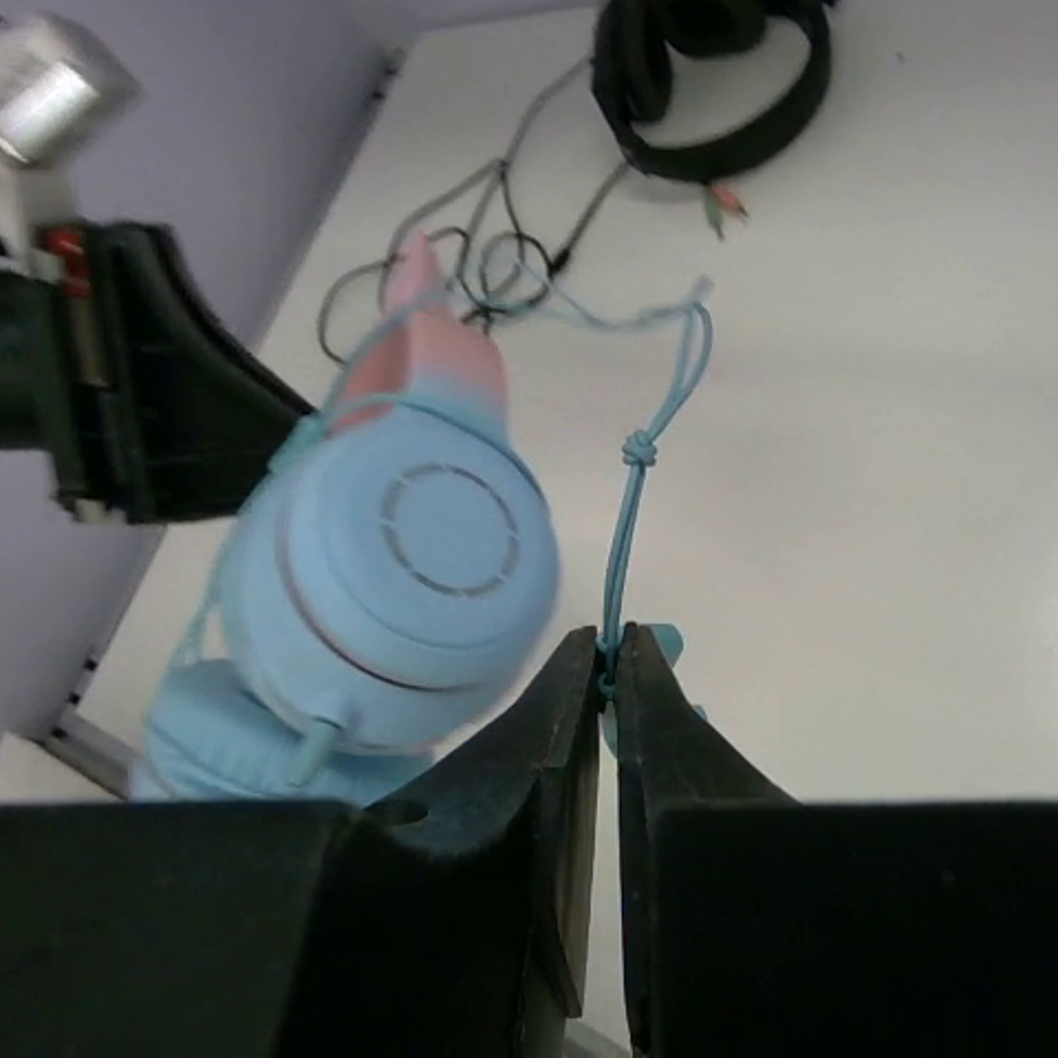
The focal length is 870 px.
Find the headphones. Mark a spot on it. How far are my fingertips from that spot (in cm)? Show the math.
Where the fingertips would meet: pixel (612, 648), depth: about 14.9 cm
Headphones: pixel (635, 31), depth: about 59.3 cm
Forward = object depth - fingertip depth = 59.3 - 14.9 = 44.4 cm
Right of the fingertips: about 0.0 cm
Down from the fingertips: about -36.5 cm
Total distance = sqrt(forward^2 + right^2 + down^2) = sqrt(44.4^2 + 0.0^2 + (-36.5)^2) = 57.5 cm
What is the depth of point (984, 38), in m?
0.539
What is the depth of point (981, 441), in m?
0.442
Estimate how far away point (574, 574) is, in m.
0.524
